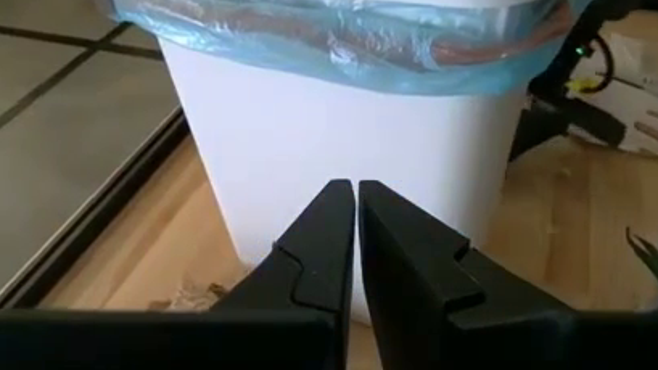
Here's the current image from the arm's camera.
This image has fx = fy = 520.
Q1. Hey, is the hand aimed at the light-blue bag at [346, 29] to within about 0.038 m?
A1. Yep

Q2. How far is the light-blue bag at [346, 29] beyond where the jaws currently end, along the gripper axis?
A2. Estimated 107 mm.

